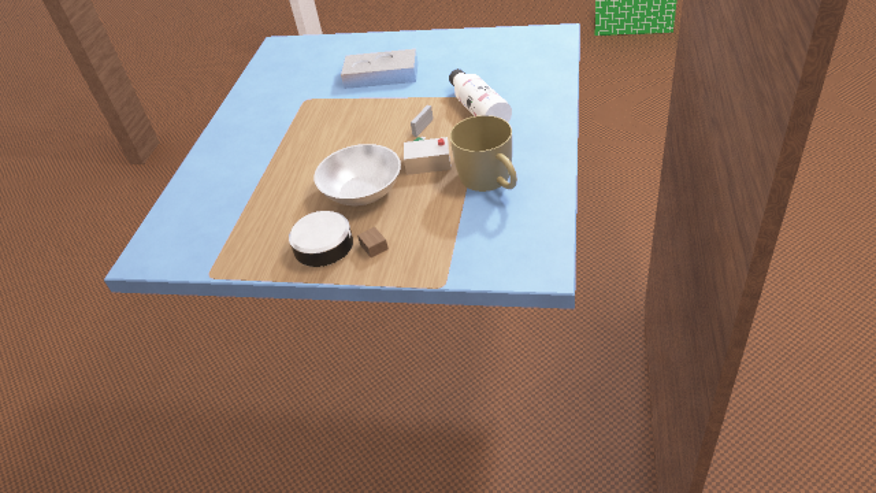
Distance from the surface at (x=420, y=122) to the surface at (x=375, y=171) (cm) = 13.0
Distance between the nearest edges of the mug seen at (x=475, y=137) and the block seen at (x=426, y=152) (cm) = 1.4
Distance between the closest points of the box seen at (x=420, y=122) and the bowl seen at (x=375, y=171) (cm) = 8.7
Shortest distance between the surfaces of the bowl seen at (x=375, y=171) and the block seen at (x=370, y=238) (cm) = 4.9
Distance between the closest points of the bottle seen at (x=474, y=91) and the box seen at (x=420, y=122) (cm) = 5.1
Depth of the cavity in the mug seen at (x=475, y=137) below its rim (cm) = 7.3
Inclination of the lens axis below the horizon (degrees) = 43
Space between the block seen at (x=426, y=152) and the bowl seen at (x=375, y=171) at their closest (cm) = 1.1
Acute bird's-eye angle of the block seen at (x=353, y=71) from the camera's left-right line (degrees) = 2
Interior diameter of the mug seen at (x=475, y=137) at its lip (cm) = 8.7
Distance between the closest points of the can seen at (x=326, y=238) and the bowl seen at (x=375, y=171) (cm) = 2.1
